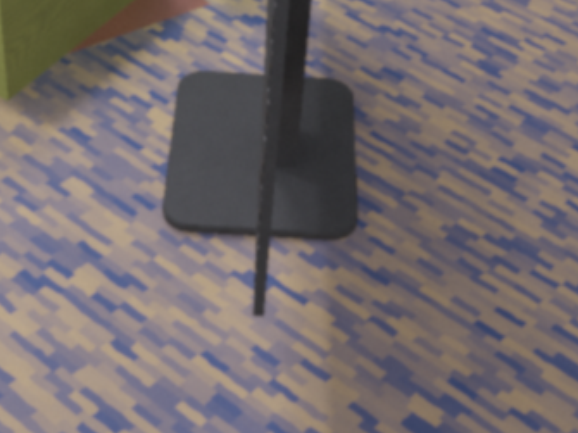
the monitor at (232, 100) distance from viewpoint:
1.25 meters.
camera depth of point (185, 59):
1.31 meters.
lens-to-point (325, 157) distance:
1.20 meters.
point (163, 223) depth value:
1.14 meters.
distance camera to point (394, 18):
1.39 meters.
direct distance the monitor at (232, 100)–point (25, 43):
0.20 meters.
